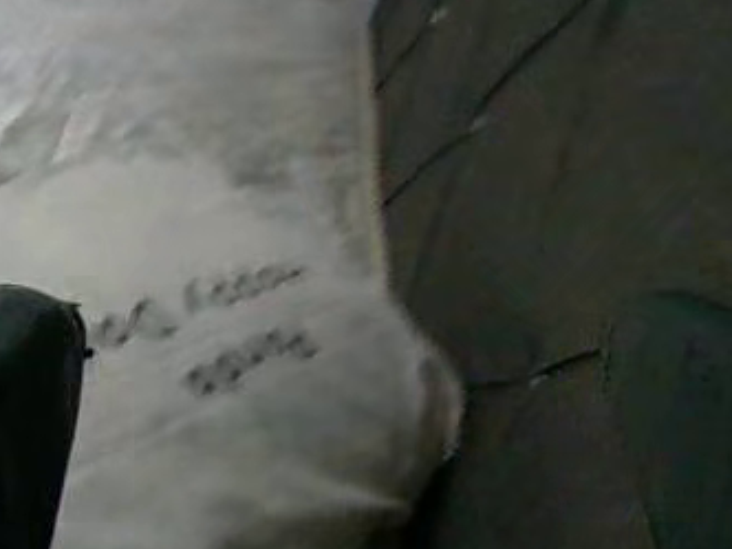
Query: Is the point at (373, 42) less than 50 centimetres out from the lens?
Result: No
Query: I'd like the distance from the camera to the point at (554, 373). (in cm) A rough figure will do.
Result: 46 centimetres
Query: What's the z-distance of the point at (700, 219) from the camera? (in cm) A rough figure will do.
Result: 38 centimetres
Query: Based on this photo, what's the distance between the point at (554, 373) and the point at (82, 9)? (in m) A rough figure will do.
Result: 0.78 metres
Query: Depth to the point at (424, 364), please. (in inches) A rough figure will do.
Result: 21 inches
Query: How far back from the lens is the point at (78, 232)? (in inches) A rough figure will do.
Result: 18 inches
